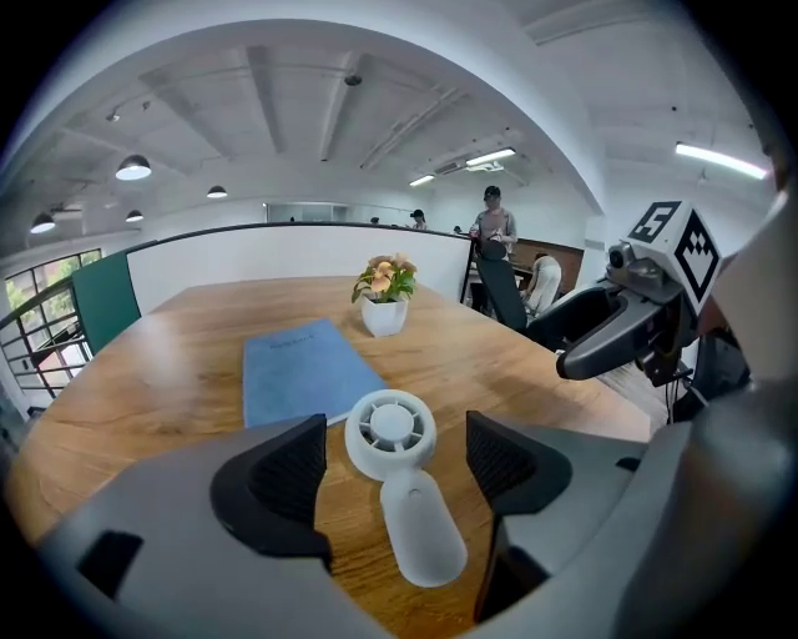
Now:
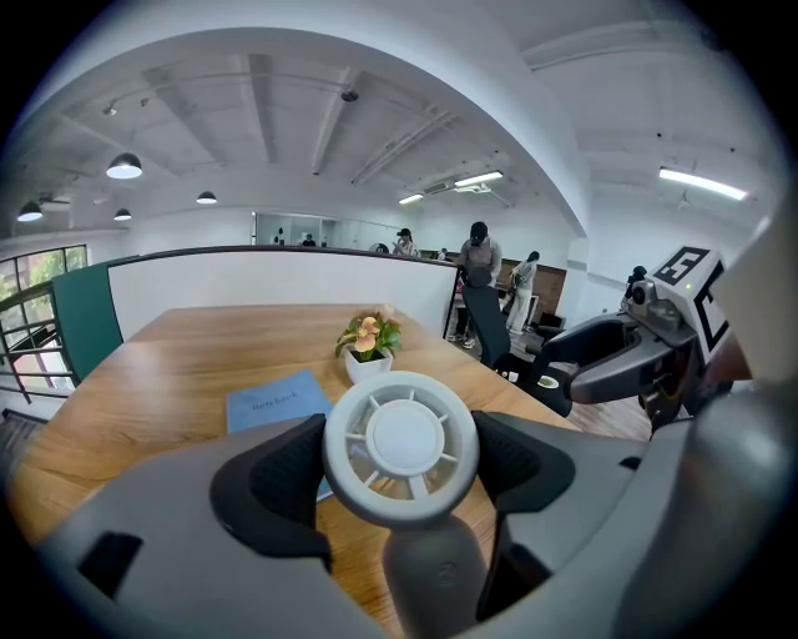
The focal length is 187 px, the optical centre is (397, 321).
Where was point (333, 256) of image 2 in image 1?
[346, 229]
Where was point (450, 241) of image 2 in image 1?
[464, 221]
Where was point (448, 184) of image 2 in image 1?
[459, 163]
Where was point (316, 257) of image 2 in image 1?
[328, 230]
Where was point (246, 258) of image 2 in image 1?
[260, 234]
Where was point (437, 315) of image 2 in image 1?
[452, 287]
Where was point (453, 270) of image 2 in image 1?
[467, 242]
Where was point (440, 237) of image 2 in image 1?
[454, 218]
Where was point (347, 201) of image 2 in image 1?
[357, 186]
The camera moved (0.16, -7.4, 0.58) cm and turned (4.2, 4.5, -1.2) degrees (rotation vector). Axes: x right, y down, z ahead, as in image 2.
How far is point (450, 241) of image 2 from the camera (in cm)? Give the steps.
Match in image 1: (464, 221)
Lens distortion: too large to triangulate
Estimated depth ≈ 523.1 cm
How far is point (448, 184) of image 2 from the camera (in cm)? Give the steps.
Match in image 1: (459, 163)
Lens distortion: too large to triangulate
Estimated depth ≈ 370.6 cm
